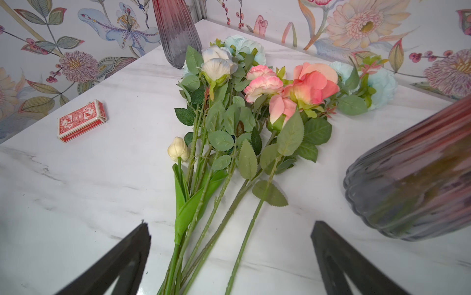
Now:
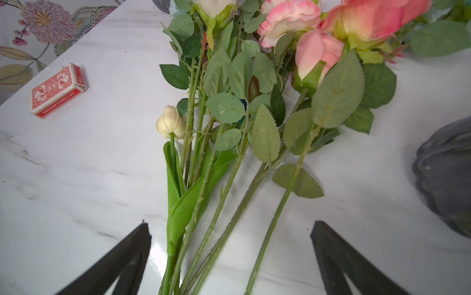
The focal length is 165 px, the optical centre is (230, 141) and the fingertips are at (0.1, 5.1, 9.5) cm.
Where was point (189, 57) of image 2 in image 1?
[195, 103]
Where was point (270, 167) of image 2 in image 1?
[250, 182]
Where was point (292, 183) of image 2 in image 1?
[265, 194]
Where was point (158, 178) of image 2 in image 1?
[164, 192]
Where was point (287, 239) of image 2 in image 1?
[263, 236]
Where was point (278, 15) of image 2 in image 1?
[256, 84]
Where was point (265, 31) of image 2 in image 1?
[248, 91]
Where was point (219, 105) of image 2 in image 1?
[216, 138]
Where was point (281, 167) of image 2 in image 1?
[258, 182]
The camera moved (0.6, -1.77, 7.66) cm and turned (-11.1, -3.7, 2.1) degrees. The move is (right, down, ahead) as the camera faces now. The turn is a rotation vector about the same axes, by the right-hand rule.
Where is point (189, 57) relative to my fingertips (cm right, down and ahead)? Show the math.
Match in image 1: (195, 103)
Lens distortion: small
Corrected for the turn = (195, 103) rotated by (11.1, 3.7, -2.1) degrees = (202, 69)
Parallax in x = 202 - 189 = 13 px
Pixels from centre = 202 - 230 = -28 px
Depth = (focal length × move right - pixels from centre × move ahead) / parallax = (165 × 0.6 - (-28) × 7.66) / 13 = (99 - (-214.48)) / 13 = 313.48 / 13 = 24.1 cm
Right of the camera ≈ -5.9 cm
Down from the camera ≈ -11.4 cm
Offset = (right, down, depth) - fingertips = (-5.9, -11.4, 24.1) - (0.1, 5.1, 9.5) = (-6.0, -16.5, 14.6) cm
Between the fingers? no
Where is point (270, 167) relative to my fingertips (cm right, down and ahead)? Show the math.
Match in image 1: (250, 182)
Lens distortion: small, but non-square pixels can throw off triangulation
Depth ≈ 16.8 cm
Right of the camera ≈ 4.1 cm
Down from the camera ≈ 2.4 cm
Offset = (right, down, depth) - fingertips = (4.1, 2.4, 16.8) - (0.1, 5.1, 9.5) = (4.0, -2.7, 7.3) cm
Between the fingers? no
